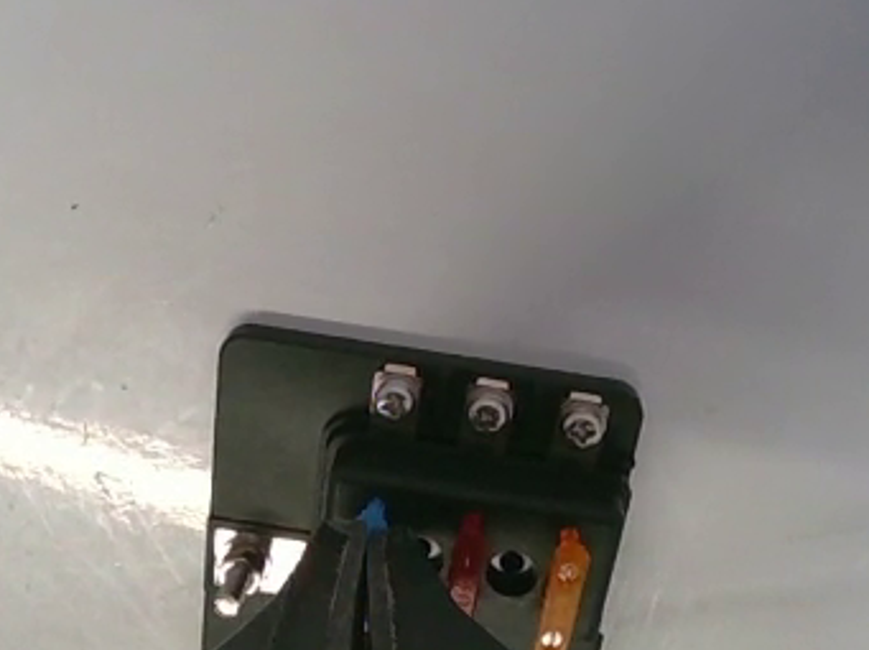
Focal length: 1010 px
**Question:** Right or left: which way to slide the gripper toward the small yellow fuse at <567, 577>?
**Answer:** right

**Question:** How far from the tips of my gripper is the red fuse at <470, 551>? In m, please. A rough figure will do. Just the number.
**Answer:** 0.02

